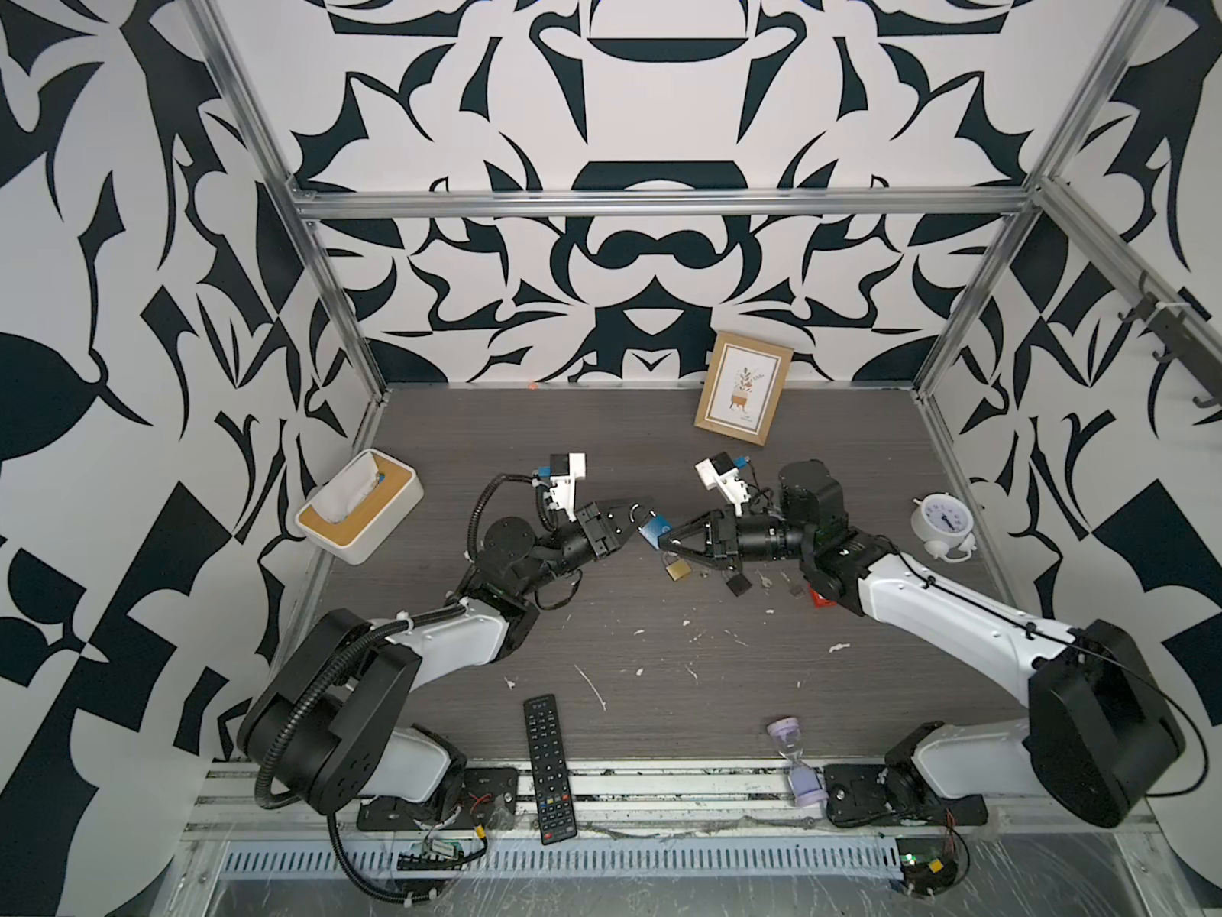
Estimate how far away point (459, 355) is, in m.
1.230
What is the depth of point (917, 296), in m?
1.134
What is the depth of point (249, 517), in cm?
87.5
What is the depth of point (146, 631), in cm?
68.0
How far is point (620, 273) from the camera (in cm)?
107.9
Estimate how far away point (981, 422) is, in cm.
110.9
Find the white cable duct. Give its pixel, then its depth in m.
(280, 859), 0.713 m
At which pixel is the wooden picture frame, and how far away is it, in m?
(744, 383), 1.117 m
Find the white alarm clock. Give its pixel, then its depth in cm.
(944, 523), 100.1 cm
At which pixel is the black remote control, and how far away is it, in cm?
(553, 792), 74.8 cm
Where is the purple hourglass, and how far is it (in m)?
(804, 776), 0.756 m
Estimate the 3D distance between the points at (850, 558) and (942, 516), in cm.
49.4
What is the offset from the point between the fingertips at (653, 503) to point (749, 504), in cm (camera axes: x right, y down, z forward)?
12.3, 0.1, -1.4
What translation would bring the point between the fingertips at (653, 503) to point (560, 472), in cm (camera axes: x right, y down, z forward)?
-12.0, -4.1, -1.4
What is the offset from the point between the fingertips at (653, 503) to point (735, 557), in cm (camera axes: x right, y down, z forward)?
9.3, 5.7, -7.6
